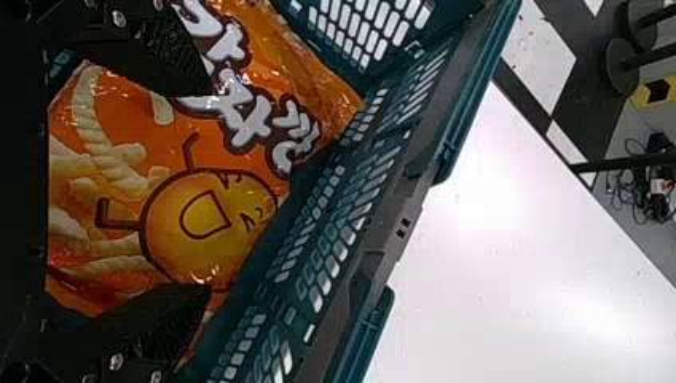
In this image, the depth of the spot at 490,177 is roughly 38.4 centimeters.
Comparing how far the spot at 249,270 and the spot at 549,94 are from the camera, the farther is the spot at 549,94.
Seen from the camera, the spot at 451,179 lies at a depth of 36.0 centimeters.
The additional distance from the camera to the spot at 620,136, beyond the spot at 520,125, is 146.6 centimeters.
The spot at 418,40 lies at roughly 24.7 centimeters from the camera.
